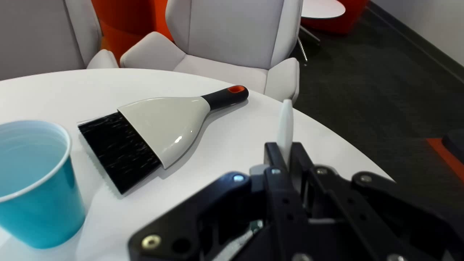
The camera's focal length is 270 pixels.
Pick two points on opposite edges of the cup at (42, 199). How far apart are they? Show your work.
True size ≈ 13.4 cm
Edge pixels: (42, 121), (42, 248)
Size in the image = 248 - 121 = 127 px
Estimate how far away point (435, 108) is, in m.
1.955
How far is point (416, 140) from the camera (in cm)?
166.3
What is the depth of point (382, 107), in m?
1.889
